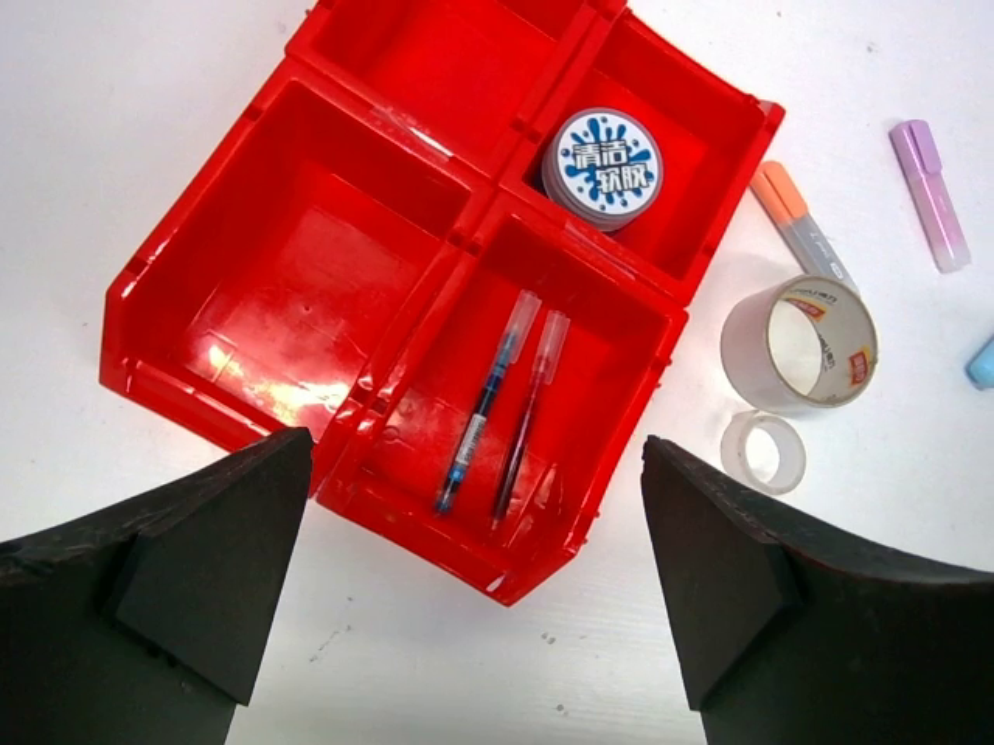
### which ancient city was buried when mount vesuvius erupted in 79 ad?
pompeii was buried by that eruption, along with nearby towns like herculaneum.

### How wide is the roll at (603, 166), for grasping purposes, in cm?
6 centimetres

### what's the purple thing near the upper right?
it's a capped marker or highlighter pen.

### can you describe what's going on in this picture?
a red plastic tray split into compartments sits on a white surface, with a few small items inside it. other bits of stationery are scattered to its right. two dark gripper fingers reach in from the bottom corners.

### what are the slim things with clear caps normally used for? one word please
writing

